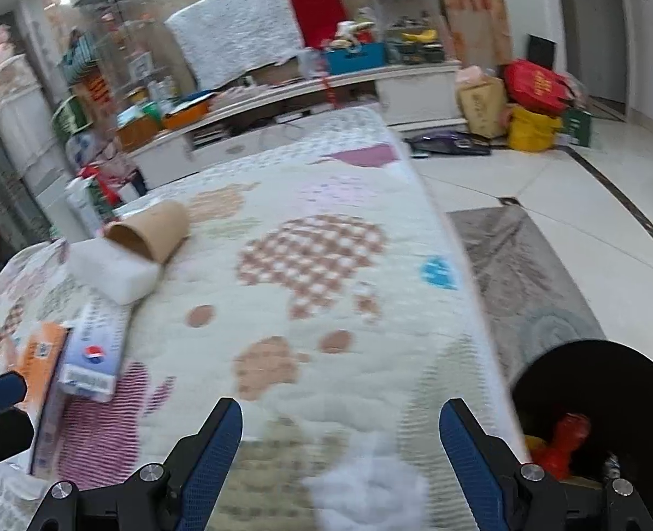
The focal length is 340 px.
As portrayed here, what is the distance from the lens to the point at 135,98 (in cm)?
181.2

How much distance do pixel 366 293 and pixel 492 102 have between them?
1.75m

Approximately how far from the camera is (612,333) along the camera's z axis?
62.4 cm

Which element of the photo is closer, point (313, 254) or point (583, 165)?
point (313, 254)

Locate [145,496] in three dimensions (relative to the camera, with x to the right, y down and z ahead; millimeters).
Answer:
(-43, 51, 56)

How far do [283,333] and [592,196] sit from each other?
1.50 m

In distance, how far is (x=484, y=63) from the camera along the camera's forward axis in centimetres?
161.3

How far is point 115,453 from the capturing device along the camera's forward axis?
17.5 cm

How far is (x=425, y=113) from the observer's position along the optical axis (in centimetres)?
159.3

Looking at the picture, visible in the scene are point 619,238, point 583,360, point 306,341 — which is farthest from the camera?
point 619,238

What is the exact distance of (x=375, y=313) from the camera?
21.9cm

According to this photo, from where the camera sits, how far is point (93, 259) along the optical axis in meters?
0.26

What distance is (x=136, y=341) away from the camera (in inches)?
10.31

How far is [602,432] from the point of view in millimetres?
241

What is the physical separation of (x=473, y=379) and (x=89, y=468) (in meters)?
0.27

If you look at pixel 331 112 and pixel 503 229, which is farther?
pixel 331 112

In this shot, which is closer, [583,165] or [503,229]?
[503,229]

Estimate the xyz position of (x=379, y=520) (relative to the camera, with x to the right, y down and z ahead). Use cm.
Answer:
(2.4, 11.3, 11.8)

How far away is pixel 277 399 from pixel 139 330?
0.17m

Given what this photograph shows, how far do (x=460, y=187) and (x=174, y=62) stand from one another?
1.94m

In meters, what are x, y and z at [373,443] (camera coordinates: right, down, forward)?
(0.023, 0.088, 0.150)

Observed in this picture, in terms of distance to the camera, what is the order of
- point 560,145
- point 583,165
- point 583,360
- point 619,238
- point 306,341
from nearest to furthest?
point 306,341, point 583,360, point 619,238, point 583,165, point 560,145

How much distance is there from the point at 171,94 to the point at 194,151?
527 mm
